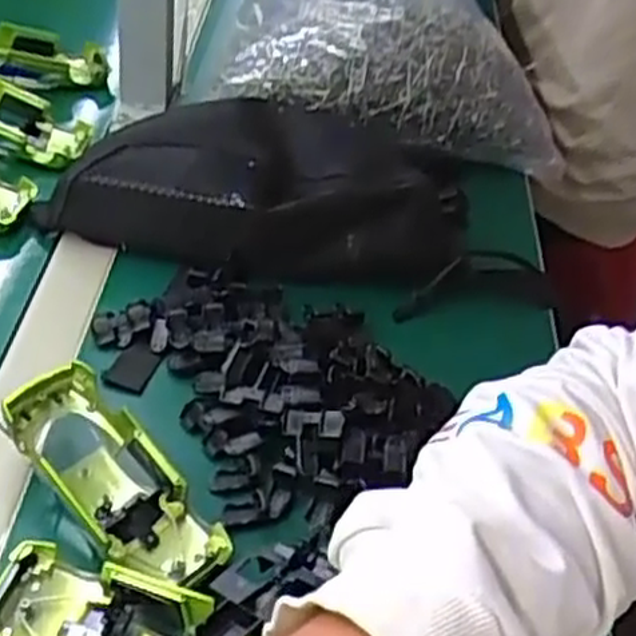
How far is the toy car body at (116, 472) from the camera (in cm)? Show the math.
Edge pixels: (34, 379), (200, 582)
Real size ≈ 13.4 cm
Size in pixels = √((200 − 34)² + (582 − 379)²) = 262 px
Focal length ≈ 920 px
Distance = focal length × real size / size in pixels = 920 × 13.4 / 262 = 47.1 cm
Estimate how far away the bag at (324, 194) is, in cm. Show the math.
Edge pixels: (59, 177), (549, 298)
Real size ≈ 35.5 cm
Size in pixels = √((549 − 59)² + (298 − 177)²) = 505 px
Distance = focal length × real size / size in pixels = 920 × 35.5 / 505 = 64.7 cm
